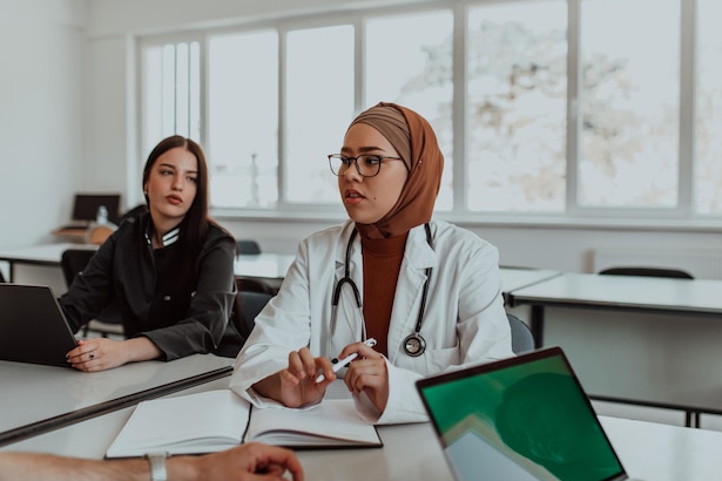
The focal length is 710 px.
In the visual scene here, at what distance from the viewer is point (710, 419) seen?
3.39 m

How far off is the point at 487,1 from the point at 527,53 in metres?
0.54

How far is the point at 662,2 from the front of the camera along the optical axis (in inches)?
201

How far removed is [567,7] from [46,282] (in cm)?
419

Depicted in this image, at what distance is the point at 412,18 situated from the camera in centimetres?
611

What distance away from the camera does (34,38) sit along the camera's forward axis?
7.07m

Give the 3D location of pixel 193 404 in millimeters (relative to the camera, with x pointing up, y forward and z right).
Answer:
(-299, 1287, -306)

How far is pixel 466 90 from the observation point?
577 cm

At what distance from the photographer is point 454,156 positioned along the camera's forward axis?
5.84 m

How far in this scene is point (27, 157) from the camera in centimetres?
708

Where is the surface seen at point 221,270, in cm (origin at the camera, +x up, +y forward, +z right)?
(-9, 218, -43)

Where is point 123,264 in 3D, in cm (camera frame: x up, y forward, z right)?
(-8, 229, -77)

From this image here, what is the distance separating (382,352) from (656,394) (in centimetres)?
160

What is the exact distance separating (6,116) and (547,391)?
280 inches

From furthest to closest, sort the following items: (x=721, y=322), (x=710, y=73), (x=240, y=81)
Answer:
(x=240, y=81)
(x=710, y=73)
(x=721, y=322)

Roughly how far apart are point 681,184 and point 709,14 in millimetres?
1203

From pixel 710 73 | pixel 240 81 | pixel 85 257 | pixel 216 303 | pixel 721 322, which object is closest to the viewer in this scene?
pixel 216 303

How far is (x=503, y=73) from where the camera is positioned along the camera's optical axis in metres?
5.65

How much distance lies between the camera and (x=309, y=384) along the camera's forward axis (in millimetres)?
1275

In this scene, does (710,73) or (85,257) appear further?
(710,73)

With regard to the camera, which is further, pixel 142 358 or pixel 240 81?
pixel 240 81

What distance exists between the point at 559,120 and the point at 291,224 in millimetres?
2531

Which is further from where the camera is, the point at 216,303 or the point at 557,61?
the point at 557,61
